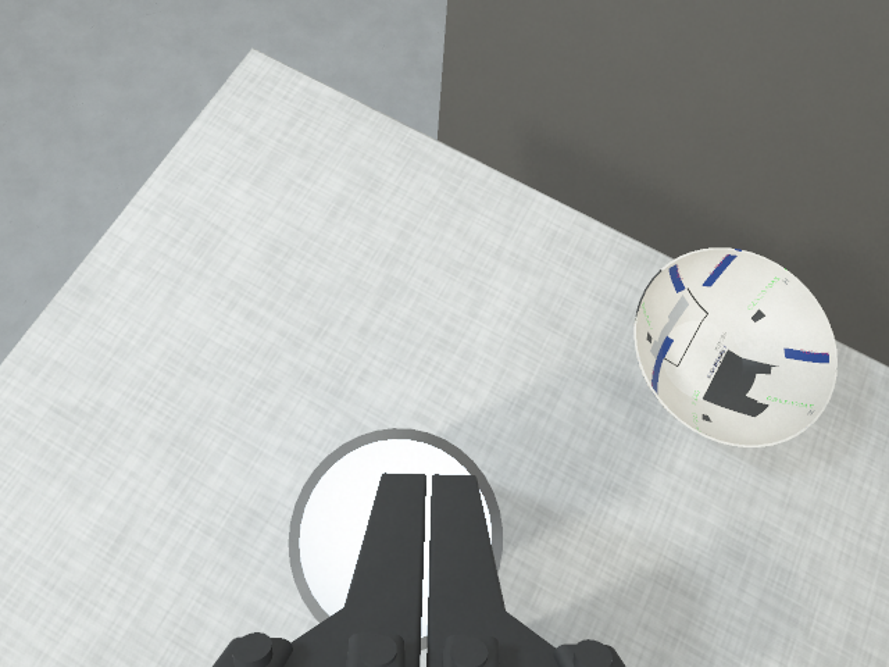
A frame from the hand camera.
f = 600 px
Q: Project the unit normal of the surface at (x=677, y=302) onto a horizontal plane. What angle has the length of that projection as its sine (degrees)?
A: 47 degrees
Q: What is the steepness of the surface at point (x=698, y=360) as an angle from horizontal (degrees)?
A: 0 degrees
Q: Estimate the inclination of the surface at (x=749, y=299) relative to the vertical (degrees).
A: 41 degrees
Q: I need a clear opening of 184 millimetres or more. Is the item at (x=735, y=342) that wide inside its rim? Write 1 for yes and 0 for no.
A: 0
